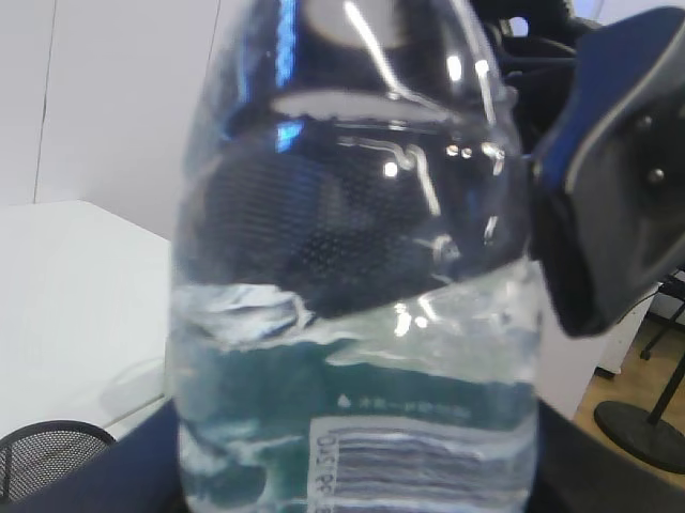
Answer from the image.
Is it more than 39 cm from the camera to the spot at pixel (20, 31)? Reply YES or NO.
YES
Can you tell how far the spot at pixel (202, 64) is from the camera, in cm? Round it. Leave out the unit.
124
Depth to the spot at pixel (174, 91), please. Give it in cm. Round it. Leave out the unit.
120
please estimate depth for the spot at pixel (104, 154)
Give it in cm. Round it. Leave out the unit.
112
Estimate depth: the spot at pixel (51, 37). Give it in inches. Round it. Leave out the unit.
37
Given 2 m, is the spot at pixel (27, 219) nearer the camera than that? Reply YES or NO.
YES
